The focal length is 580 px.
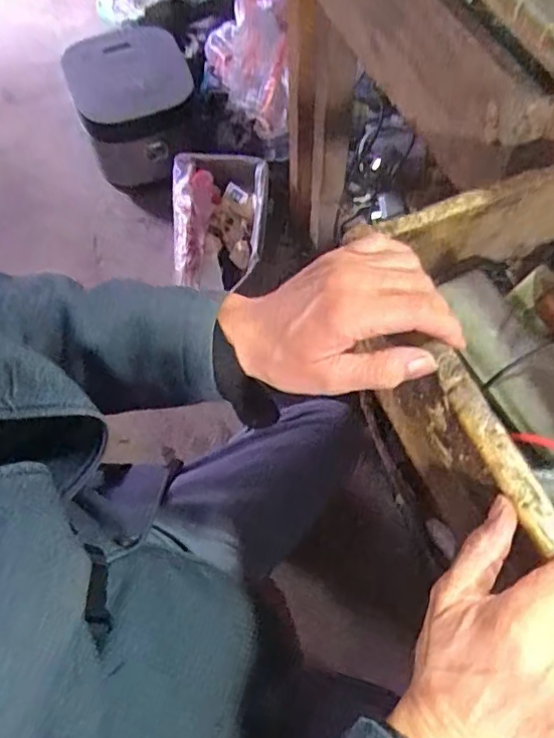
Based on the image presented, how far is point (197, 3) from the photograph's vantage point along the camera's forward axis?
132.8cm

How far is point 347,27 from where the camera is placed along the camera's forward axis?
2.100 ft

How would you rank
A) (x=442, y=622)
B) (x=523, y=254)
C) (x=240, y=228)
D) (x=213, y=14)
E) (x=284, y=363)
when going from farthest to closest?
(x=213, y=14) → (x=240, y=228) → (x=523, y=254) → (x=284, y=363) → (x=442, y=622)

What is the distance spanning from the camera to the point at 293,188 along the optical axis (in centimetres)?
116.0

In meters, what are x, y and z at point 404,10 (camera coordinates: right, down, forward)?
(0.121, -0.339, 0.556)

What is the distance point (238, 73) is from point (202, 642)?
3.829ft

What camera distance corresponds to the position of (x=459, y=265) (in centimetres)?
48.5

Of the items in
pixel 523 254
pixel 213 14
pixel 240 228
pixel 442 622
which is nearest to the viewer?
pixel 442 622

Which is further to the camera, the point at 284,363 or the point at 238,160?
the point at 238,160

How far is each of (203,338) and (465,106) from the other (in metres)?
0.321

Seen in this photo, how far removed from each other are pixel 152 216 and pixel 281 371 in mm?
1028

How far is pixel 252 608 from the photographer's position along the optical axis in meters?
0.524

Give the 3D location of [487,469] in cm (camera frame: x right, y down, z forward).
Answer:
(12.0, 5.7, 33.0)

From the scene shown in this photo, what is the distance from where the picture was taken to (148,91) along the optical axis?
1170mm

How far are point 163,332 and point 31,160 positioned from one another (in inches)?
47.66

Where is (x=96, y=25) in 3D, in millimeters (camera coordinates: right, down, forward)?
(-469, -891, 1530)

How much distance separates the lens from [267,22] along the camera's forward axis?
1.214 m

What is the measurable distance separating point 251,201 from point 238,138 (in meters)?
0.321

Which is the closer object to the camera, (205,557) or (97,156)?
(205,557)

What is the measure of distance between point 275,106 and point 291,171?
0.552 feet

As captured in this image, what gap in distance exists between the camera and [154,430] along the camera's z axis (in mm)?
1132

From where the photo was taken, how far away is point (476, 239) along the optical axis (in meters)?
0.460
